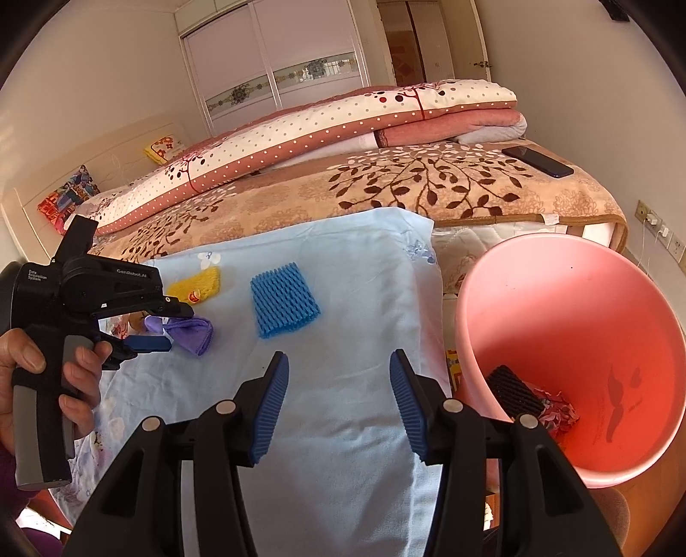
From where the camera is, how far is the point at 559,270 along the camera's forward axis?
19.9 cm

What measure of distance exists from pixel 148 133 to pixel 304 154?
1.868m

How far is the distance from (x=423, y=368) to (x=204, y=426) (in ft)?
0.446

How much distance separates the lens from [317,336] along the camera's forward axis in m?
0.218

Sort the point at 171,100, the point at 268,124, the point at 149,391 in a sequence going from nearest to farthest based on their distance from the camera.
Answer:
the point at 149,391 → the point at 268,124 → the point at 171,100

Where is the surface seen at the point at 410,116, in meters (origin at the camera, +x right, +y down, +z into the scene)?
(0.150, -0.374, 0.460)

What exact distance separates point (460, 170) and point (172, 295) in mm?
473

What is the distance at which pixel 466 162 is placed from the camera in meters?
0.397

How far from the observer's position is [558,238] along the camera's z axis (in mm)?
186

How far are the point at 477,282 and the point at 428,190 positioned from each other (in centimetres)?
22.9

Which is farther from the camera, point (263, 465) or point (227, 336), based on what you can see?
point (227, 336)

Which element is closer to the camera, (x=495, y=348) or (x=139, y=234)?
(x=495, y=348)

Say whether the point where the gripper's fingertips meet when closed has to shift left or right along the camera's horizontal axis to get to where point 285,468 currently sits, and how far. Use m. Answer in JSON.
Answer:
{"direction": "left", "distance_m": 0.036}

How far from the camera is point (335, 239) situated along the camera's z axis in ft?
1.005

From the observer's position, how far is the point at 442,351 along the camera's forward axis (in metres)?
0.194

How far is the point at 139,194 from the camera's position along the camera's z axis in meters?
0.653

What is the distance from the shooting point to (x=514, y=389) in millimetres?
264

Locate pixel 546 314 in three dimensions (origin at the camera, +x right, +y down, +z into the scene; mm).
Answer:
(229, 26, 228)

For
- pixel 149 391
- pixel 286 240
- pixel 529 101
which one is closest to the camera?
pixel 149 391

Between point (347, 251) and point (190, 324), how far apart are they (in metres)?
0.185

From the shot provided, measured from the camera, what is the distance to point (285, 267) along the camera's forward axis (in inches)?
11.37

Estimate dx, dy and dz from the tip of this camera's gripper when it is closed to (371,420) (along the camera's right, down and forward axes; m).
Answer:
(0.018, 0.044, 0.020)

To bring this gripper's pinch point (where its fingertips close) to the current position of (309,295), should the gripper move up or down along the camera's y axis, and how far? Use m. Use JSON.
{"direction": "up", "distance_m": 0.032}

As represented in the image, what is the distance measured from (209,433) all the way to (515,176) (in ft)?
1.575

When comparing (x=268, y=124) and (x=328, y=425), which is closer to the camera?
(x=328, y=425)

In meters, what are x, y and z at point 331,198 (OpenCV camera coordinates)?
(-0.015, -0.148, 0.403)

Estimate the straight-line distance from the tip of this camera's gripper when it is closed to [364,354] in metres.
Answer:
0.067
